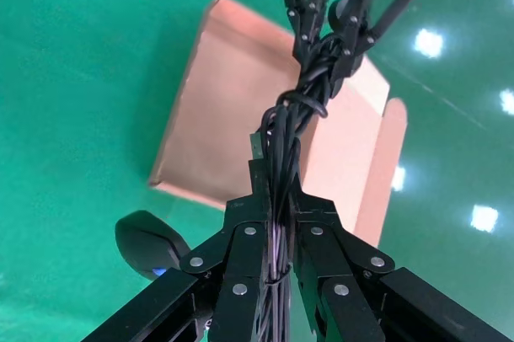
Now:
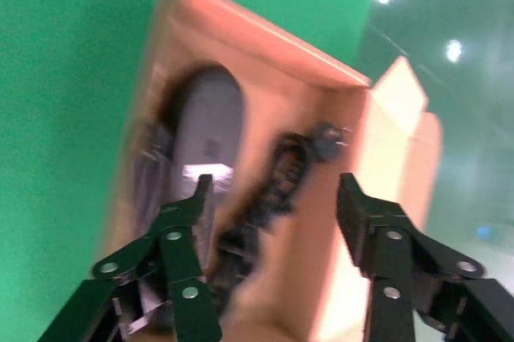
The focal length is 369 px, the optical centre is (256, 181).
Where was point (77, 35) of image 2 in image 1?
[143, 2]
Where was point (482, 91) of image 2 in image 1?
[434, 71]
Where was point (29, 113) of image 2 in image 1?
[116, 38]
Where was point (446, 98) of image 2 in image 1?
[397, 71]
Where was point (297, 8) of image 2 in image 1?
out of view
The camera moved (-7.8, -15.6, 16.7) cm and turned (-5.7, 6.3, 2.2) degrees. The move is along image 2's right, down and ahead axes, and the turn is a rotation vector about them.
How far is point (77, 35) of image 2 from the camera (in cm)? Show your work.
Same point in image 1: (143, 2)
Lens distortion: small
Without the rotation = (143, 2) rotated by (5.7, -6.3, -2.2) degrees = (80, -49)
Disparity in y = -49 - 35 = -84 px
Pixels from centre = -49 - 181 = -230 px
Depth = (focal length × move down - pixels from centre × move ahead) / disparity = (369 × (-15.6) - (-230) × 16.7) / (-84) = (-5756.4 - (-3841)) / (-84) = -1915.4 / (-84) = 22.8 cm
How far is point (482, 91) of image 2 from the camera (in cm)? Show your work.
Same point in image 1: (434, 71)
Lens distortion: small
Without the rotation = (434, 71) rotated by (5.7, -6.3, -2.2) degrees = (387, 30)
Disparity in x = 387 - 482 = -95 px
Pixels from centre = 387 - 256 = 131 px
Depth = (focal length × move right - pixels from centre × move ahead) / disparity = (369 × (-7.8) - 131 × 16.7) / (-95) = (-2878.2 - 2187.7) / (-95) = -5065.9 / (-95) = 53.3 cm
